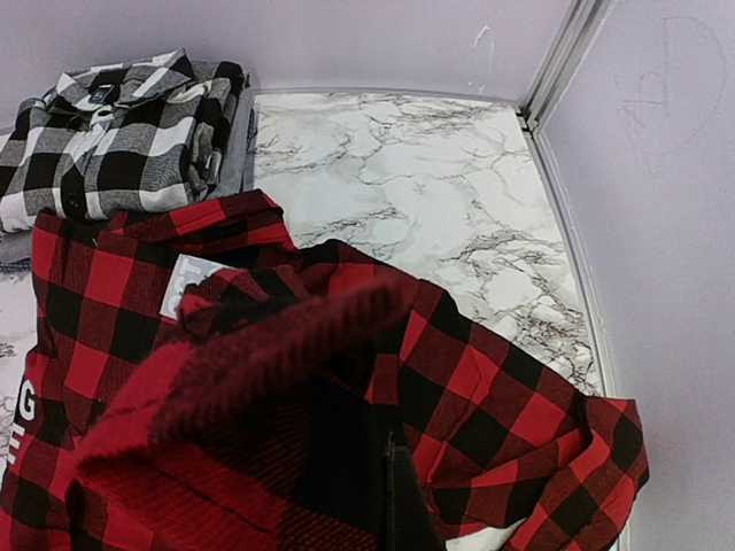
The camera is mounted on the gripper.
> What's the camera depth reading for the point at (454, 93)? Use m. Tell me briefly.
About 0.478 meters from the camera.
> What's the camera depth reading for the point at (620, 303)? Use m. Tell me briefly.
About 0.358 meters from the camera.
> What's the camera depth reading for the point at (610, 141)? Use m. Tell me briefly.
About 0.362 meters from the camera.
> What's the camera depth reading for the point at (575, 451)? Use m. Tell me briefly.
About 0.267 meters from the camera.
> What's the camera depth reading for the point at (149, 204)? Use m. Tell me briefly.
About 0.267 meters from the camera.
> What's the camera depth reading for the point at (616, 278)? Use m. Tell me briefly.
About 0.367 meters from the camera.
